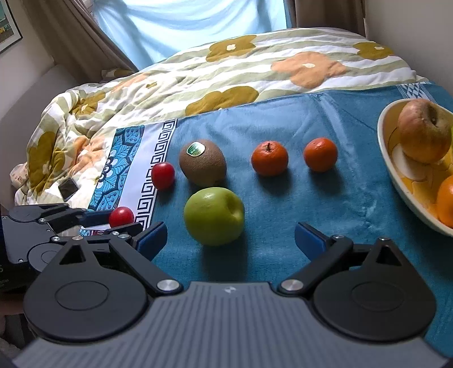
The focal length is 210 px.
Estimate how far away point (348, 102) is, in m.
0.264
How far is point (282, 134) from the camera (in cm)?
26.0
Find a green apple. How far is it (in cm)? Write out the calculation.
Location: (214, 211)
Edge pixels: (183, 216), (244, 216)
Apparent span = 244 - 183 = 61 px
True span ≈ 5.2 cm
Distance from the camera = focal length · true span / apparent span = 210 · 5.2 / 61 = 17.9 cm
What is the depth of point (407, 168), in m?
0.173
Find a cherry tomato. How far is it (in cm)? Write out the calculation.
Location: (162, 171)
Edge pixels: (163, 162), (163, 189)
Apparent span = 189 - 162 = 27 px
True span ≈ 3.3 cm
Distance from the camera = focal length · true span / apparent span = 210 · 3.3 / 27 = 25.7 cm
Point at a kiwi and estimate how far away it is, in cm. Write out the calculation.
Location: (205, 169)
Edge pixels: (185, 175), (221, 152)
Apparent span = √((221 - 185)² + (175 - 152)²) = 43 px
True span ≈ 4.8 cm
Distance from the camera = focal length · true span / apparent span = 210 · 4.8 / 43 = 23.4 cm
